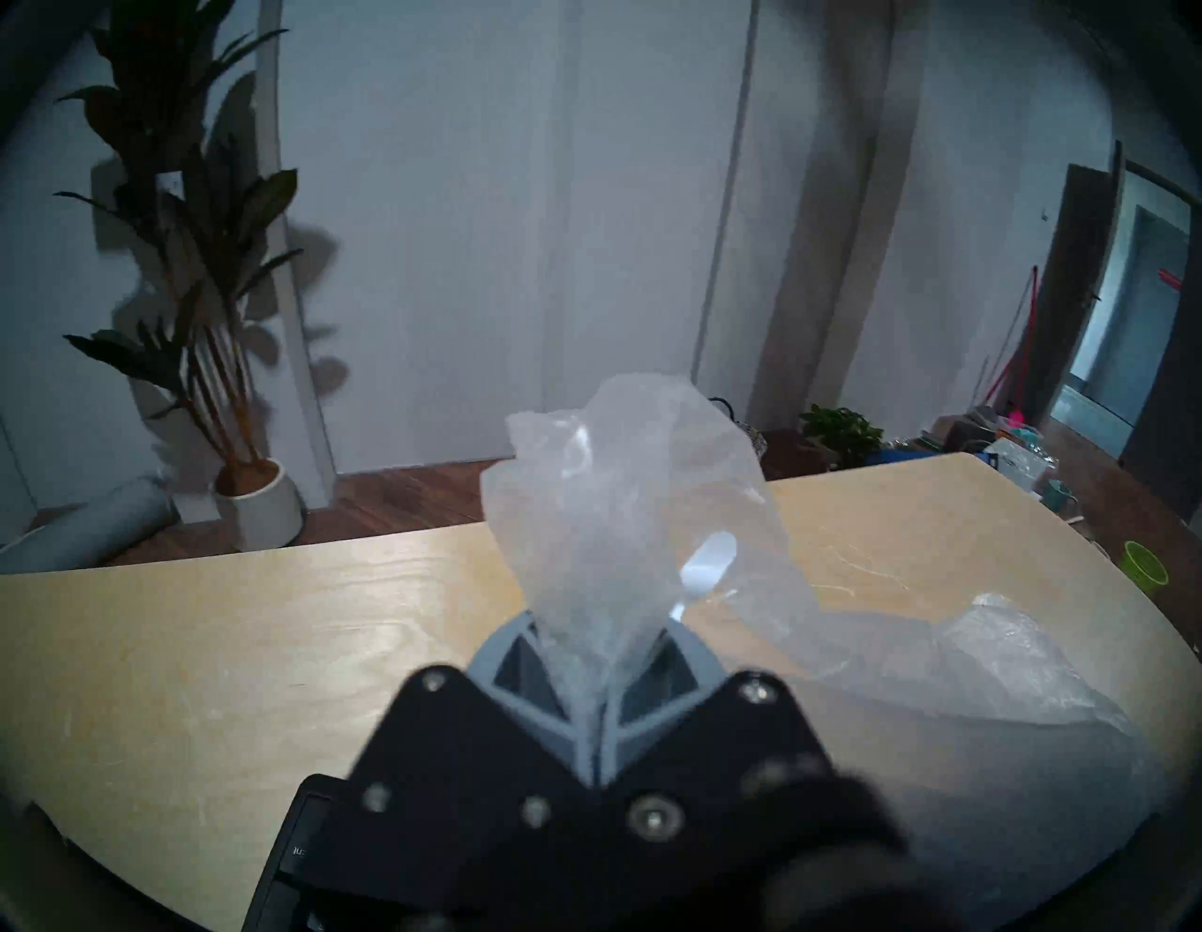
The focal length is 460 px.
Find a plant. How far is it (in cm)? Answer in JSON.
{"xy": [841, 428], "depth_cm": 180.3}
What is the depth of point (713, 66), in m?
1.111
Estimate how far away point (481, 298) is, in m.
1.463
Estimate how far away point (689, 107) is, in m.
1.163
